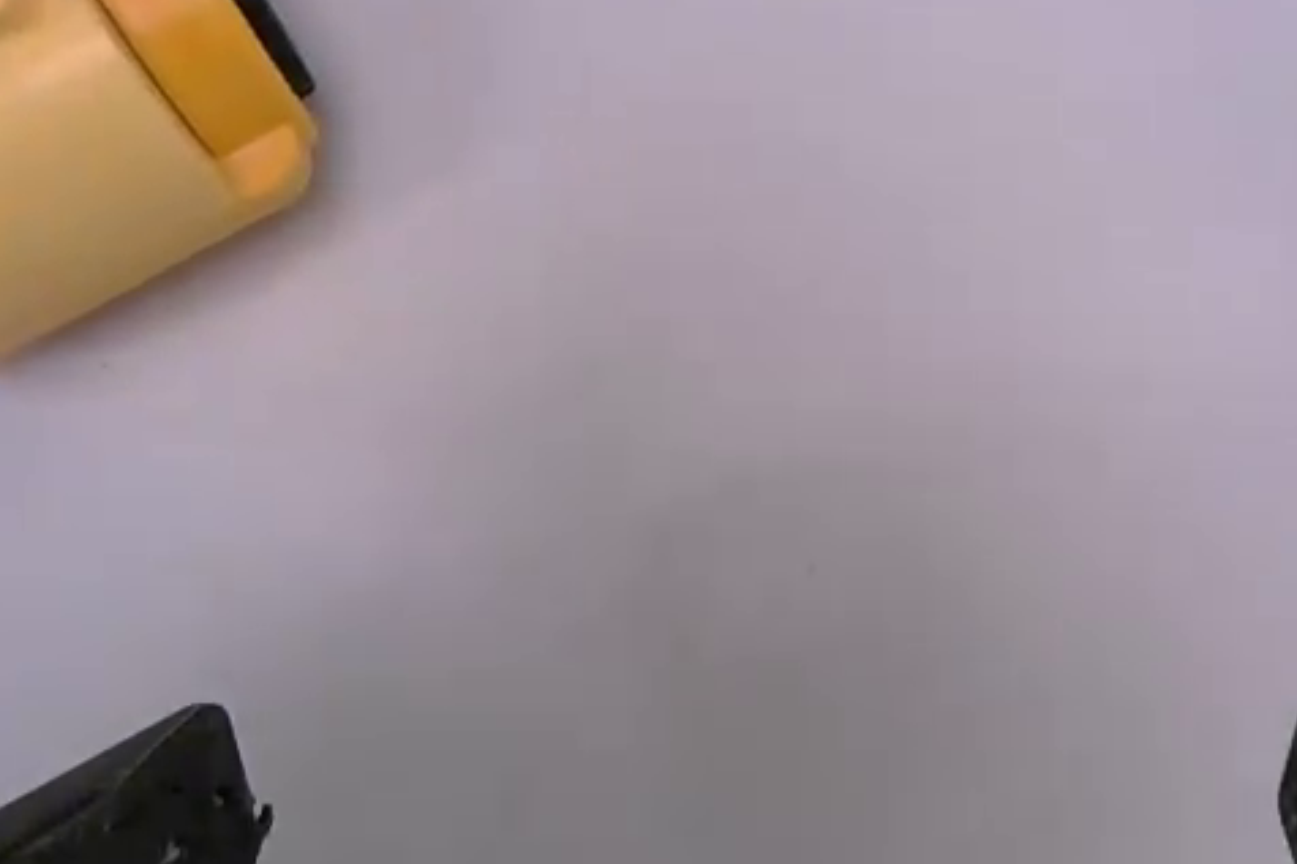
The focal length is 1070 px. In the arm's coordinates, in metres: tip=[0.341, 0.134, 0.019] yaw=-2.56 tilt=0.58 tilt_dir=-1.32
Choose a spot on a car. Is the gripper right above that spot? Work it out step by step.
Car: pixel (77, 61)
Where the gripper would land: (683, 653)
Error right in the picture ≈ -0.067 m
Error up in the picture ≈ 0.067 m
Picture right, in the arm's axes = (cos(yaw), sin(yaw)) = (cos(-2.56), sin(-2.56)) = (-0.836, -0.549)
Picture up, in the arm's axes = (-sin(yaw), cos(yaw)) = (0.549, -0.836)
Move = error right × picture right + error up × picture up = -0.067 × (-0.836, -0.549) + 0.067 × (0.549, -0.836) = (0.093, -0.019) m
Goal = tip + move = (0.341, 0.134) + (0.093, -0.019) = (0.434, 0.115) m
Length of the move = √(0.093² + (-0.019)²) = 0.095 m
Lined up (within 0.02 m)? 0.095 ≥ 0.02, so no
